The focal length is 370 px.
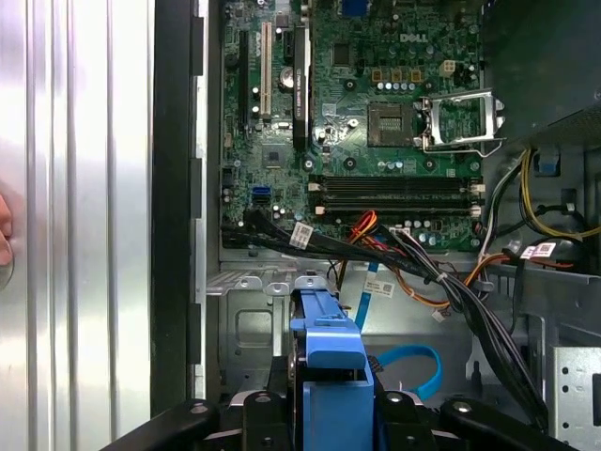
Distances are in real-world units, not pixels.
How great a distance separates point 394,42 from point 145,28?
0.248 m

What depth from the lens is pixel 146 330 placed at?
0.365 meters

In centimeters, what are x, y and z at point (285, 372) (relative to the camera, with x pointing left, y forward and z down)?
(0.5, 13.9, 5.3)

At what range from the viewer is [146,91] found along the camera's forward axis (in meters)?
0.369

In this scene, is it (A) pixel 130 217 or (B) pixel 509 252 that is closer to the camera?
(B) pixel 509 252

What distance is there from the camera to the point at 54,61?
0.367m

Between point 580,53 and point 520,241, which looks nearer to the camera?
point 580,53

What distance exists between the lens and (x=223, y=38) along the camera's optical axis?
0.351 metres

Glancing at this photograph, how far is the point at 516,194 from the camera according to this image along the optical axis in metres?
0.360

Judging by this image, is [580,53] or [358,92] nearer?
[580,53]

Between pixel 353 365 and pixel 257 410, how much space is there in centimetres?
3.1

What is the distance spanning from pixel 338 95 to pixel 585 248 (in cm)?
25.8

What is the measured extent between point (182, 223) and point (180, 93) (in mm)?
67

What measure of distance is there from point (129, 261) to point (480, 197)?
0.338 meters

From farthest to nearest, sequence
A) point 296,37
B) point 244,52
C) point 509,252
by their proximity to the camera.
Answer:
point 244,52 → point 509,252 → point 296,37

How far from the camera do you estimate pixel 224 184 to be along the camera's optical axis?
340 millimetres

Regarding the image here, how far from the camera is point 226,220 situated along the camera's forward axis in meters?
0.340

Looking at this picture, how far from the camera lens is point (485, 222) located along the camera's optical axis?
0.354 metres

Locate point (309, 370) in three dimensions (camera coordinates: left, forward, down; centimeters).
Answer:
(-0.4, 11.9, 4.5)

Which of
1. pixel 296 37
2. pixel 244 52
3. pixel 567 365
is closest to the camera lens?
pixel 567 365

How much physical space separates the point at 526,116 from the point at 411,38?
131 millimetres

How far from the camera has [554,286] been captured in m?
0.250

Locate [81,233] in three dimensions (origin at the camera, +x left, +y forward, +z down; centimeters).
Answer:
(21.4, 36.5, 0.4)
